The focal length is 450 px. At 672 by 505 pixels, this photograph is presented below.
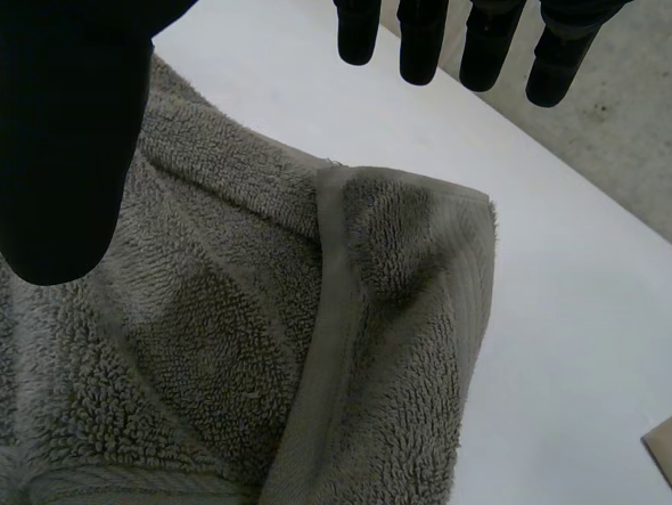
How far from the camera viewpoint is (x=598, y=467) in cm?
22.7

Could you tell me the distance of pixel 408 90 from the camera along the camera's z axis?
504mm

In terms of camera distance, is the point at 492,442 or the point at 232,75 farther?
the point at 232,75

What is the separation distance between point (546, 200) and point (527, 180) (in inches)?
1.14

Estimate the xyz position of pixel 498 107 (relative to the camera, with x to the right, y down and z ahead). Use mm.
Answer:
(224, -200, 613)

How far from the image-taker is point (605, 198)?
1.824 feet

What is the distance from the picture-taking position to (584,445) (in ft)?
0.767

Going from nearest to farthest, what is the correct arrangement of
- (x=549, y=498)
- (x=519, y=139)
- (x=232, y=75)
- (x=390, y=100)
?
(x=549, y=498) < (x=232, y=75) < (x=390, y=100) < (x=519, y=139)

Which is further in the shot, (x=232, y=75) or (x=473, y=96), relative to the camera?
(x=473, y=96)

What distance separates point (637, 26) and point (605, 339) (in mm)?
395

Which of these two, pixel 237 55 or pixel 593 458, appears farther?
pixel 237 55

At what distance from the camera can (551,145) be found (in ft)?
1.931

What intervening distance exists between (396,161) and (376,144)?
0.89 inches

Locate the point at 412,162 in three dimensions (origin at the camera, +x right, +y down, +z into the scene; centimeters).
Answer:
(6.5, -7.6, 37.7)

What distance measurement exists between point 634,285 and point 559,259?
3.69 inches

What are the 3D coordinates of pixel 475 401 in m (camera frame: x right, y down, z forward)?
(0.069, 0.074, 0.224)

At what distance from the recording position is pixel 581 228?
443 mm

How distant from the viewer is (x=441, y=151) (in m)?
0.419

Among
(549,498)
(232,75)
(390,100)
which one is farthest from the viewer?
(390,100)

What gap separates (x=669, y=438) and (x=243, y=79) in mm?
374

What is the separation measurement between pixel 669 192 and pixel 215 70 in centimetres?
53.1

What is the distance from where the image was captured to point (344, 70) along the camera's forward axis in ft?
1.525

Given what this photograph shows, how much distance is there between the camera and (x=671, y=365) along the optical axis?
0.327 meters
